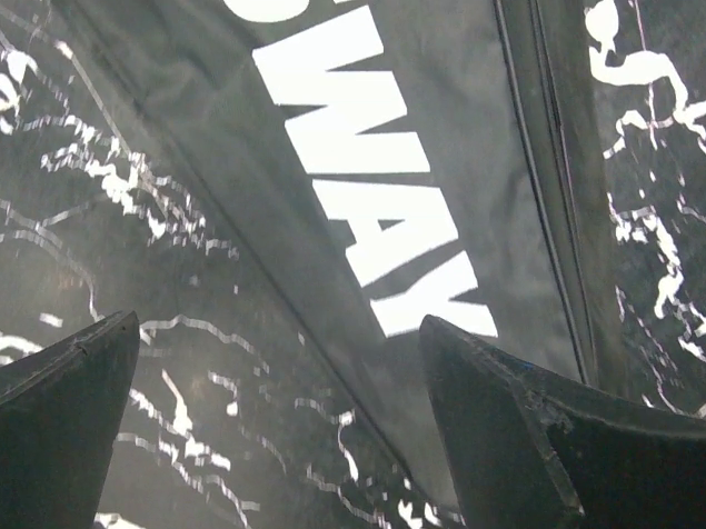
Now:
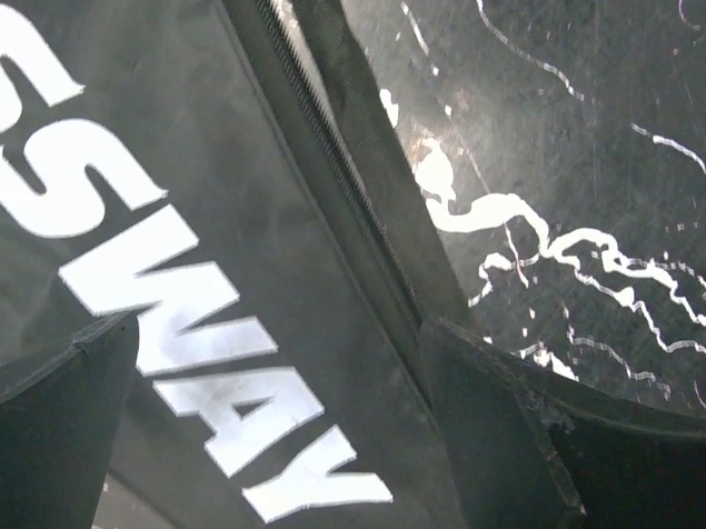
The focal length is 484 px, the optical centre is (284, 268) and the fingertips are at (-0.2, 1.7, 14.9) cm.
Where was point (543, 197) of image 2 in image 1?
[690, 62]
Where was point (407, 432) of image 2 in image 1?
[528, 268]
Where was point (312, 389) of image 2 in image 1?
[452, 213]
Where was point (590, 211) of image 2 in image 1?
out of view
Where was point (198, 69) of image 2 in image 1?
out of view
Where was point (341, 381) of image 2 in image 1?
[479, 210]
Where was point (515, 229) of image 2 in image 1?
[658, 90]
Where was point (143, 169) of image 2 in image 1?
out of view
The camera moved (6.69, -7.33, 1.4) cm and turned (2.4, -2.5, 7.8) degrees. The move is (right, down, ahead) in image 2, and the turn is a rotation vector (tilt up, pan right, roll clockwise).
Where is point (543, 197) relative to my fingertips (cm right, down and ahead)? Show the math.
Same point in image 1: (690, 62)
Lens distortion: small
Corrected for the turn = (690, 62) rotated by (-2.4, 2.5, -7.8) degrees = (687, 23)
Parallax in y = 23 - 197 = -174 px
Pixels from centre = 23 - 268 = -245 px
Depth = (focal length * move down - pixels from centre * move ahead) / parallax = (484 * (-7.33) - (-245) * 1.4) / (-174) = (-3547.72 - (-343)) / (-174) = -3204.72 / (-174) = 18.4 cm
Right of the camera = (x - centre x) * depth / focal length = (543 - 284) * 18.4 / 484 = 9.8 cm
Down from the camera = (y - centre y) * depth / focal length = (197 - 268) * 18.4 / 484 = -2.7 cm
From the fingertips = (right, down, depth) - fingertips = (9.8, -2.7, 18.4) - (-0.2, 1.7, 14.9) = (10.0, -4.4, 3.5) cm
Would the fingertips close on that exact spot? no
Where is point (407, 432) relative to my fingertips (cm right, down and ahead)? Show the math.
Same point in image 1: (528, 268)
Lens distortion: small
Corrected for the turn = (528, 268) rotated by (-2.4, 2.5, -7.8) degrees = (554, 253)
Parallax in y = 253 - 432 = -179 px
Pixels from centre = 253 - 268 = -15 px
Depth = (focal length * move down - pixels from centre * move ahead) / parallax = (484 * (-7.33) - (-15) * 1.4) / (-179) = (-3547.72 - (-21)) / (-179) = -3526.72 / (-179) = 19.7 cm
Right of the camera = (x - centre x) * depth / focal length = (407 - 284) * 19.7 / 484 = 5.0 cm
Down from the camera = (y - centre y) * depth / focal length = (432 - 268) * 19.7 / 484 = 6.7 cm
From the fingertips = (right, down, depth) - fingertips = (5.0, 6.7, 19.7) - (-0.2, 1.7, 14.9) = (5.2, 5.0, 4.8) cm
Would the fingertips close on that exact spot? no
